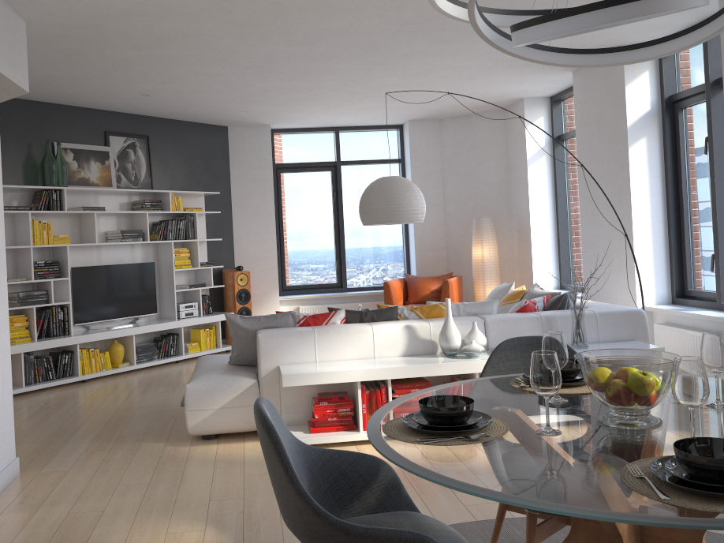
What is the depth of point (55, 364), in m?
7.19
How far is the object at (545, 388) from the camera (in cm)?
191.2
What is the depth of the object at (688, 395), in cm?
172.2
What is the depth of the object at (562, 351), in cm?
227.1
